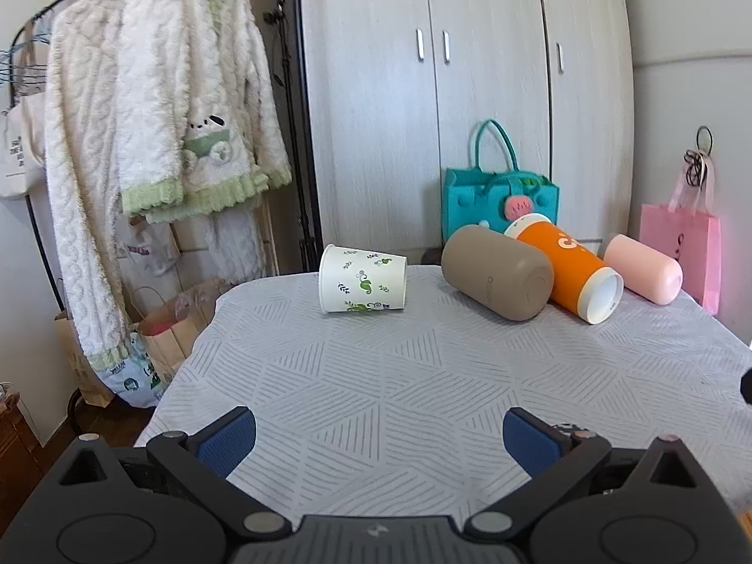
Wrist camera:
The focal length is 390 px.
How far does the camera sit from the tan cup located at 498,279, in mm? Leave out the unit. 344
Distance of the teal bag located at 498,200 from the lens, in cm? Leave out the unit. 86.9
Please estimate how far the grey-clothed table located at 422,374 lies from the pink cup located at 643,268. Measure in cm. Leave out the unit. 31.4
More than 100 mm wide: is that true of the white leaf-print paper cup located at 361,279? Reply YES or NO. NO.
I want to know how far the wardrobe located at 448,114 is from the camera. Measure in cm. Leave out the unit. 95.2
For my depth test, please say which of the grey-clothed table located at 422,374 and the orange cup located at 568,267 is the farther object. orange cup
